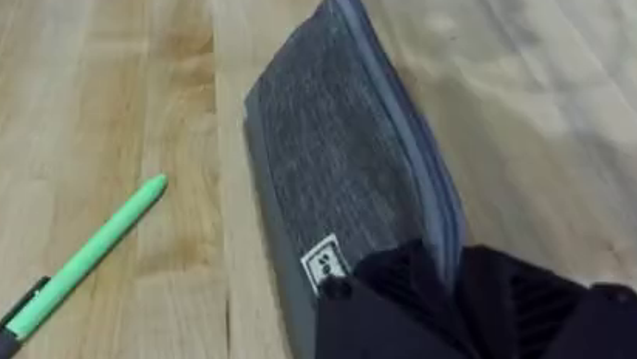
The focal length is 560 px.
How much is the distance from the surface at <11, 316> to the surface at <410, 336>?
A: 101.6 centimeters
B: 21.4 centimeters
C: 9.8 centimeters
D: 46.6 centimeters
B

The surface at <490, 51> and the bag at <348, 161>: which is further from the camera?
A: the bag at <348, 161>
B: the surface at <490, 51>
B

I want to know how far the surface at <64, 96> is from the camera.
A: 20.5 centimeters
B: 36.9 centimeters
B

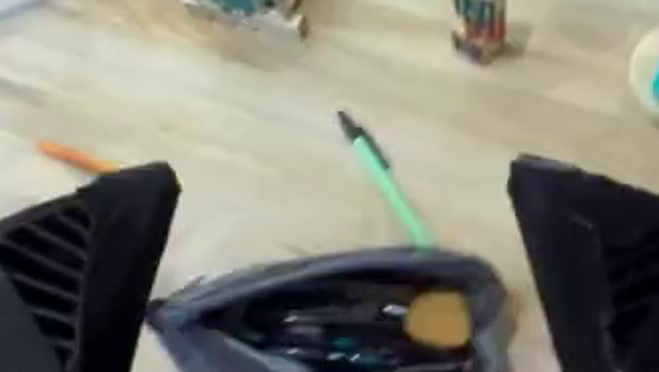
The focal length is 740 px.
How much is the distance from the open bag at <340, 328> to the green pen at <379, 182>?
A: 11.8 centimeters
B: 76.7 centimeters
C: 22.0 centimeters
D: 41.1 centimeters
A

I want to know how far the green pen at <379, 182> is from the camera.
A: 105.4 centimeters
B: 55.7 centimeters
B

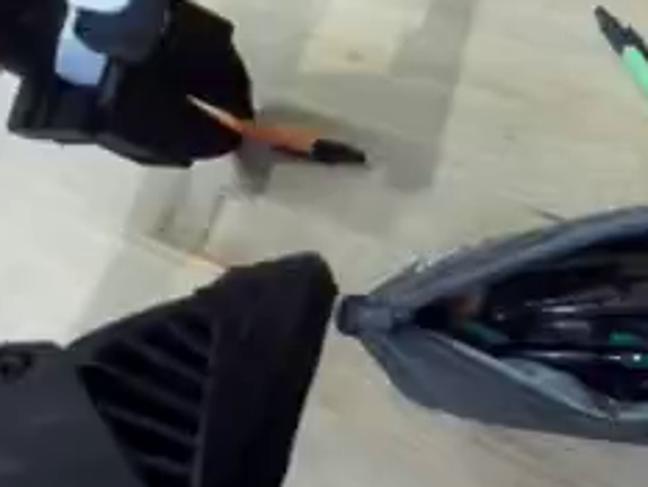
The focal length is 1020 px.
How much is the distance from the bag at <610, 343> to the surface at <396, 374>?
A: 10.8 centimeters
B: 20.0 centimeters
A

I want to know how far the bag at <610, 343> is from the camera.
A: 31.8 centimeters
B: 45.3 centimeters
B

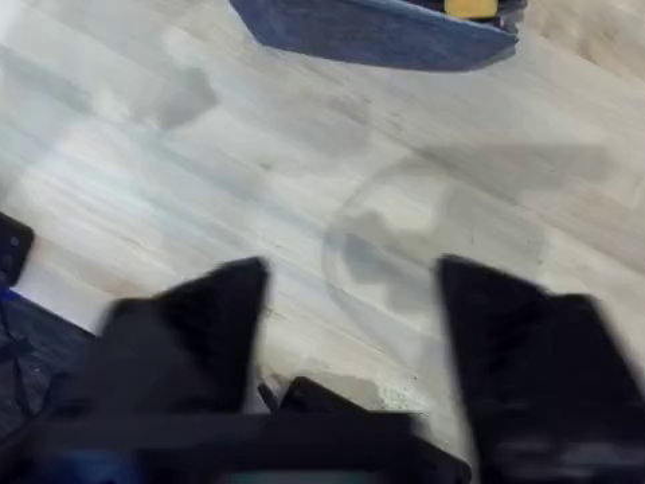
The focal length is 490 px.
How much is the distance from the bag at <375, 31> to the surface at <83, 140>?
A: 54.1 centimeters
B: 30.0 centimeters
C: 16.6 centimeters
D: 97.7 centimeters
B

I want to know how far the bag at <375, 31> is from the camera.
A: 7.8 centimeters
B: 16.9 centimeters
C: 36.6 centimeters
C

